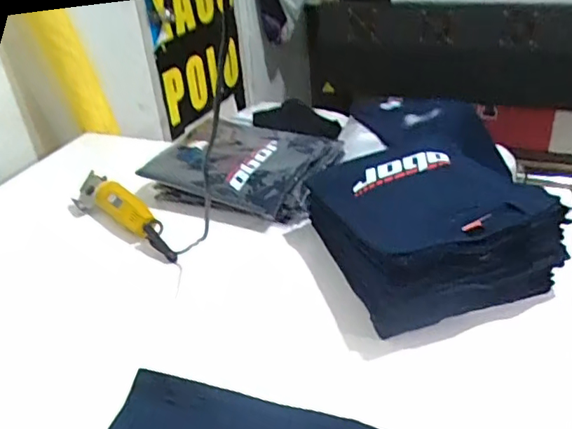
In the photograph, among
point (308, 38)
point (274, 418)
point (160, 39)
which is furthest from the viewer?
point (308, 38)

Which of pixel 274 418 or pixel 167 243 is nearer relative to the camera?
pixel 274 418

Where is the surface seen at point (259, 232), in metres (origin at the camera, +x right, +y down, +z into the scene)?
(-0.049, 0.033, 1.040)

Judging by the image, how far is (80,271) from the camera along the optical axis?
1099 mm

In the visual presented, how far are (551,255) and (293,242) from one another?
0.426 metres

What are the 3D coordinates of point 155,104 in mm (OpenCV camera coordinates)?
(-465, -392, 1986)

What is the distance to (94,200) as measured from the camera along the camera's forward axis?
1.141 meters

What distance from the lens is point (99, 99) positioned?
4.867ft

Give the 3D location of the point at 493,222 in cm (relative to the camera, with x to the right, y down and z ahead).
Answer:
(30.6, 1.2, 81.8)

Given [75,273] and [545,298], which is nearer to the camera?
[545,298]

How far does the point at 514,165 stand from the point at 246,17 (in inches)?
56.91

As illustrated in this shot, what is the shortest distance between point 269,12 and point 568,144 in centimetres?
133.3

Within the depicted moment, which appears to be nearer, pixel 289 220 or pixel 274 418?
pixel 274 418

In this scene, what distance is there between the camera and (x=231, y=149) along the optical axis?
1.192m

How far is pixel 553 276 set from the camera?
2.787ft

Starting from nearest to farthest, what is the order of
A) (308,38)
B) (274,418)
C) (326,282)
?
(274,418), (326,282), (308,38)

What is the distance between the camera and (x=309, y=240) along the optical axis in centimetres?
103.6

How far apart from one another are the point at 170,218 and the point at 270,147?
0.880 feet

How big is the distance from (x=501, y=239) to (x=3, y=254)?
1.010 metres

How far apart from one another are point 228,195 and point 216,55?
137.6 cm

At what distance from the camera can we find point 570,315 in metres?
0.857

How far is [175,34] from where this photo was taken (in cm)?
206.2

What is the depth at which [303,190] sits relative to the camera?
1010 mm
